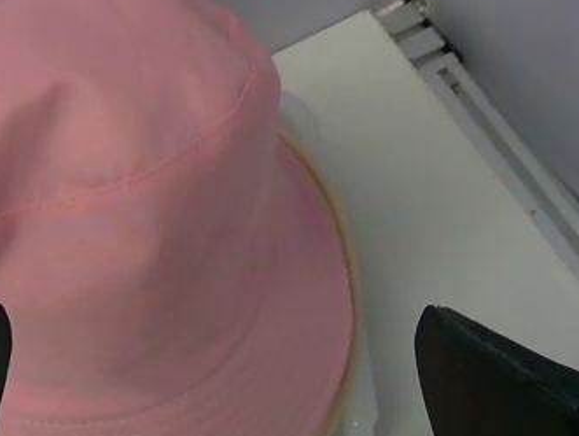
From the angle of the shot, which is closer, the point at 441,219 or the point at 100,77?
the point at 100,77

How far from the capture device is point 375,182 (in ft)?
1.677

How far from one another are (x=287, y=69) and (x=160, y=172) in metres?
0.366

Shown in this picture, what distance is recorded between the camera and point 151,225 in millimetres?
206

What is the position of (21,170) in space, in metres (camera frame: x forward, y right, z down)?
(0.198, -0.080, -0.014)

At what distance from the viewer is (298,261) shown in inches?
12.80

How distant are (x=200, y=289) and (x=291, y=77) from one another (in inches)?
13.30

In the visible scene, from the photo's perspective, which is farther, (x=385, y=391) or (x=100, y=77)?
(x=385, y=391)

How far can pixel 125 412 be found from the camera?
0.245m

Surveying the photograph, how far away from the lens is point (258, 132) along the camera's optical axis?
0.234 m

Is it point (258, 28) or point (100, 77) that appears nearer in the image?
point (100, 77)

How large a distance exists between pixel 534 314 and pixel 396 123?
0.168 m

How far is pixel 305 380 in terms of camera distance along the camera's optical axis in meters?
0.298

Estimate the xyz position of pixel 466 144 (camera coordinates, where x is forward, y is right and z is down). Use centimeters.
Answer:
(52.1, 12.8, -5.4)

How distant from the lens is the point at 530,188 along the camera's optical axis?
52.2cm

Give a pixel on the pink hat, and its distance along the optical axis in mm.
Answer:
(93, 242), 205 mm

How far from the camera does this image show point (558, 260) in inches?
19.00

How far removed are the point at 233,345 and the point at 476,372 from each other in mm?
157
